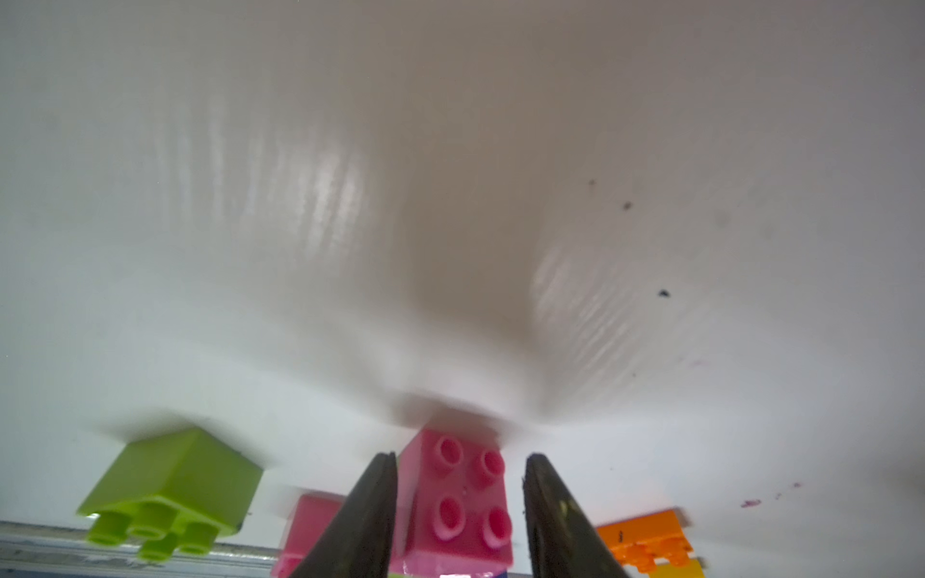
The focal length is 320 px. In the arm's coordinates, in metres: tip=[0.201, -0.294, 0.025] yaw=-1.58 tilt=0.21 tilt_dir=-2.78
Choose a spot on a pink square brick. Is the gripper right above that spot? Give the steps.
Pink square brick: pixel (451, 506)
Spot straight below the gripper: (459, 470)
Gap right in the image ≈ -0.003 m
Gap up in the image ≈ 0.002 m
Image right, in the arm's axes = (cos(yaw), sin(yaw)) = (cos(-1.58), sin(-1.58)) = (-0.009, -1.000)
Image up, in the arm's axes = (-sin(yaw), cos(yaw)) = (1.000, -0.009)
Move = gap right × image right + gap up × image up = -0.003 × (-0.009, -1.000) + 0.002 × (1.000, -0.009) = (0.002, 0.003) m
Goal = tip + move = (0.201, -0.294) + (0.002, 0.003) = (0.203, -0.291) m
Distance to move = √(0.002² + 0.003²) = 0.004 m
Lined up (within 0.02 m)? 0.004 < 0.02, so yes
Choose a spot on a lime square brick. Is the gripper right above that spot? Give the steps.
Lime square brick: pixel (175, 490)
Spot straight below the gripper: (459, 470)
Gap right in the image ≈ -0.080 m
Gap up in the image ≈ 0.002 m
Image right, in the arm's axes = (cos(yaw), sin(yaw)) = (cos(-1.58), sin(-1.58)) = (-0.009, -1.000)
Image up, in the arm's axes = (-sin(yaw), cos(yaw)) = (1.000, -0.009)
Move = gap right × image right + gap up × image up = -0.080 × (-0.009, -1.000) + 0.002 × (1.000, -0.009) = (0.003, 0.080) m
Goal = tip + move = (0.201, -0.294) + (0.003, 0.080) = (0.204, -0.214) m
Distance to move = √(0.003² + 0.080²) = 0.080 m
Lined up (within 0.02 m)? 0.080 ≥ 0.02, so no
